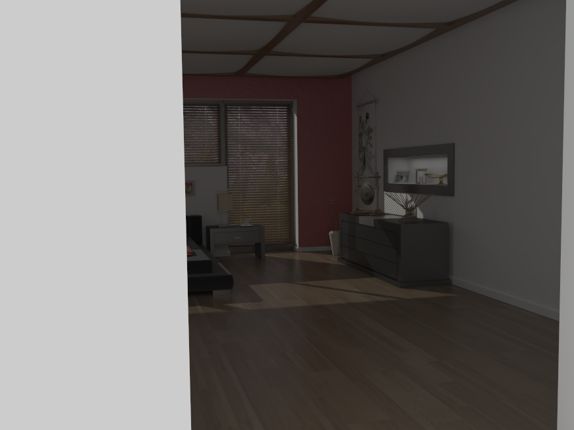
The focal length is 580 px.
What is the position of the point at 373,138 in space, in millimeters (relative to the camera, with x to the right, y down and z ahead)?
(1098, -974, 7478)

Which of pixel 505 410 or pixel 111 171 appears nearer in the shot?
pixel 111 171

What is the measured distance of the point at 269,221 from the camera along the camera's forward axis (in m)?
8.21

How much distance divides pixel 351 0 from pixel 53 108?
133 inches

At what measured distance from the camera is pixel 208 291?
5516 mm

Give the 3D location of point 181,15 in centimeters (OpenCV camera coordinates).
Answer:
(-83, -157, 457)

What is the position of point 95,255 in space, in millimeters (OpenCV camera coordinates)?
(-440, 94, 1328)

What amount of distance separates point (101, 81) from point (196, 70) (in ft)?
18.9

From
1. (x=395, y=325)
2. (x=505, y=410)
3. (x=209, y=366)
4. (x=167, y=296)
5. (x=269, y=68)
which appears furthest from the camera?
(x=269, y=68)

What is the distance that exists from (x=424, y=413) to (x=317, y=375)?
0.70 metres

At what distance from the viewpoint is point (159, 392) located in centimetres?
139

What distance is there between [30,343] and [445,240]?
16.0ft

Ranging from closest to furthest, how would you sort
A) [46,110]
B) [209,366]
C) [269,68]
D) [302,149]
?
1. [46,110]
2. [209,366]
3. [269,68]
4. [302,149]

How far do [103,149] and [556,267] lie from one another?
3.92 m

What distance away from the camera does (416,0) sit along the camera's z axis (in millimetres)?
4180

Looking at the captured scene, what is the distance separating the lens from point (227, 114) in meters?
7.99

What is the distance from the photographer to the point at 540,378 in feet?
10.4

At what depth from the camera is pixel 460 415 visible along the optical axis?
270cm

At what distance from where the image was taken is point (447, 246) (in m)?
5.71

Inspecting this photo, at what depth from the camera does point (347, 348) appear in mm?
3726

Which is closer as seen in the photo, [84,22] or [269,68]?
[84,22]

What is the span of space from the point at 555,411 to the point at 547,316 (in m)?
1.85

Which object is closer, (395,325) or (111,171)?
(111,171)
